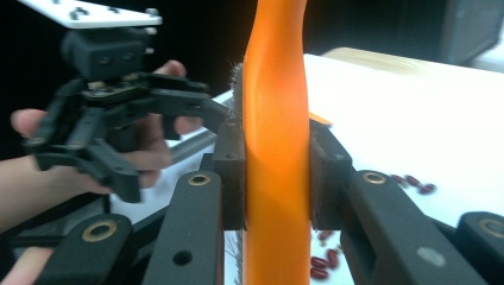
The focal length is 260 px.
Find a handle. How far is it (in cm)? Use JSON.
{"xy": [276, 147], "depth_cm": 7.8}
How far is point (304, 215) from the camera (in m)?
0.08
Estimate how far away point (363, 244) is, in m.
0.07
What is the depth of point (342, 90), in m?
0.44
